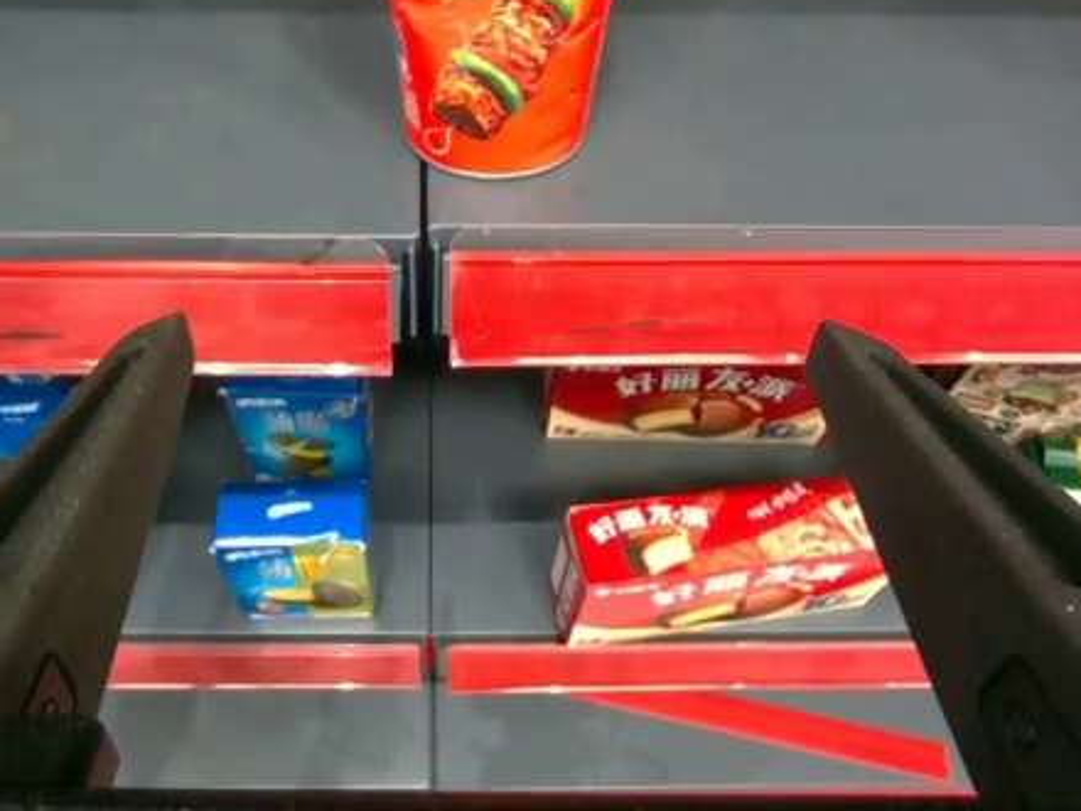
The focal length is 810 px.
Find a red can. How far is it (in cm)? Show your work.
Pixel: (502, 38)
Opposite edges: (401, 52), (600, 52)
Span in pixels = 600 - 401 = 199 px
Actual span ≈ 6.1 cm
Distance = focal length × actual span / span in pixels = 810 × 6.1 / 199 = 24.8 cm
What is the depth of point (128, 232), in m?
0.262
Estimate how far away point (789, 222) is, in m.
0.256
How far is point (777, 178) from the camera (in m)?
0.268
